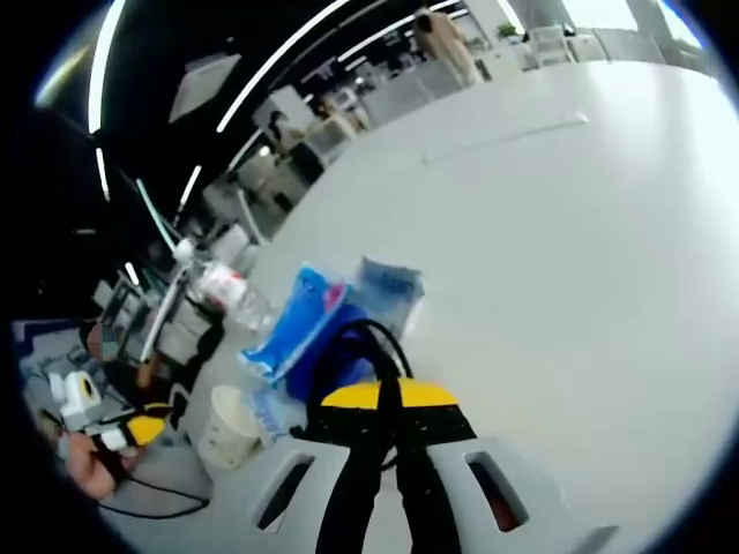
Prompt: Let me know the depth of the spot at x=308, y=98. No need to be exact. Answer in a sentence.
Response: Its depth is about 9 feet.

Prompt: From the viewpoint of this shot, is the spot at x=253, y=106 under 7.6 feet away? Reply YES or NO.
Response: NO

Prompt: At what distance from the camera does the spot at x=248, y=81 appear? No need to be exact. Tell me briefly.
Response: 9 feet or so.

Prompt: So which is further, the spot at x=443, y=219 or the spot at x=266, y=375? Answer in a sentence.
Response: The spot at x=443, y=219 lies farther out.

